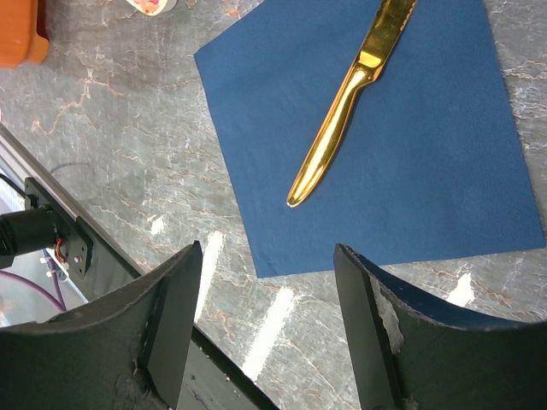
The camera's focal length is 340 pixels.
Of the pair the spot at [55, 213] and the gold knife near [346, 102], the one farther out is the spot at [55, 213].
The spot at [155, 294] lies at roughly 9.2 cm from the camera.
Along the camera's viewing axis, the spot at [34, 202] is 52.7 cm out.
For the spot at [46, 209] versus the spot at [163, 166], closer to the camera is the spot at [163, 166].
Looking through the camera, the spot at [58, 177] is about 49.2 cm away.
